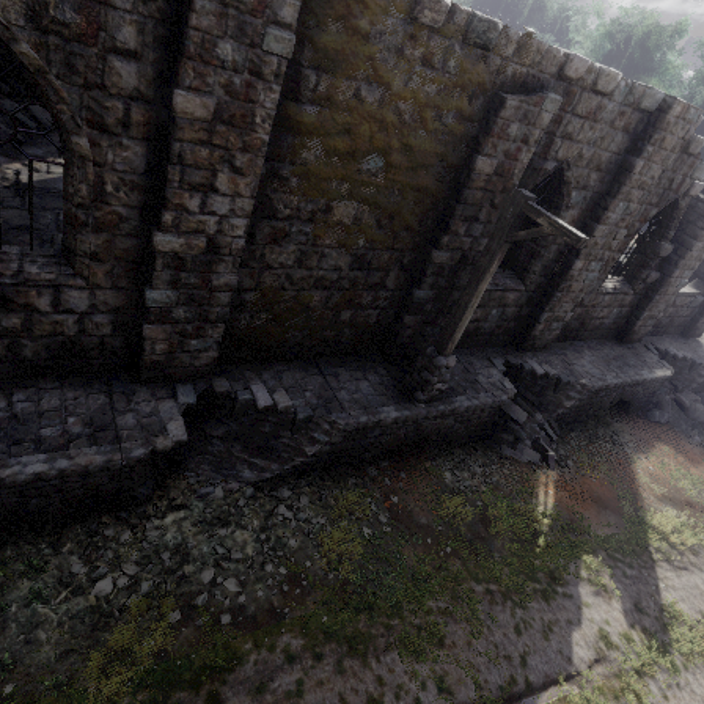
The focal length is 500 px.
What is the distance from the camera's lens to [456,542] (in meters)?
9.84

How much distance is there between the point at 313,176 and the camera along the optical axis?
7952 mm

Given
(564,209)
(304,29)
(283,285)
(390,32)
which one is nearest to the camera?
(304,29)

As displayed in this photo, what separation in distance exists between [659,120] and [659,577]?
9.90m

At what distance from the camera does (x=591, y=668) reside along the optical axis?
891 cm

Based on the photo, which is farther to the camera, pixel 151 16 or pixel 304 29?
pixel 304 29

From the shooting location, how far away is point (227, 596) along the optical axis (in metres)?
7.72

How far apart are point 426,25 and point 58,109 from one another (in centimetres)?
513

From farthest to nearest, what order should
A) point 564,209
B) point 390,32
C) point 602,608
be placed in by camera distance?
point 564,209 > point 602,608 > point 390,32

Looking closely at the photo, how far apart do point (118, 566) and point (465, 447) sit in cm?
775

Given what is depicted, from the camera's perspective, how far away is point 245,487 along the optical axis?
9280 mm

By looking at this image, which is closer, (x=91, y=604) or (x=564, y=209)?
(x=91, y=604)

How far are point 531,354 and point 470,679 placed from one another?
8.69 m

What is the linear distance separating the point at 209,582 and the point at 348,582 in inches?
87.0

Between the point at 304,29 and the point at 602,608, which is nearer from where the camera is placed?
the point at 304,29

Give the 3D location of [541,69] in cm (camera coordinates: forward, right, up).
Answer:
(853, 340, 507)

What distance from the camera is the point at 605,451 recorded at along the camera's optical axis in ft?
47.0

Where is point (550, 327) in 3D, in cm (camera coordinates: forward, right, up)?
(1401, 561, 74)

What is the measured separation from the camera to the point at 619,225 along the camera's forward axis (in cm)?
1226

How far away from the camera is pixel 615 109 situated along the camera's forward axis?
32.7 ft

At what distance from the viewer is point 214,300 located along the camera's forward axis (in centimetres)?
833

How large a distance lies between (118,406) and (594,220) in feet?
36.4

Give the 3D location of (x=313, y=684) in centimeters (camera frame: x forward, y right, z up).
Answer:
(720, -51, -444)
